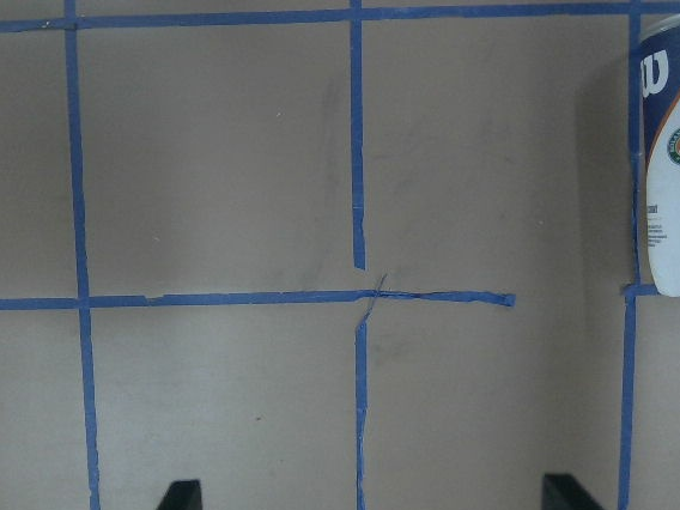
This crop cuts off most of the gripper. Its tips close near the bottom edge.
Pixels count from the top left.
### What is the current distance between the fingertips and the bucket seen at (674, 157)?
39.8 cm

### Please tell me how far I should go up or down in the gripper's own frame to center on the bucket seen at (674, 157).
13.0 cm up

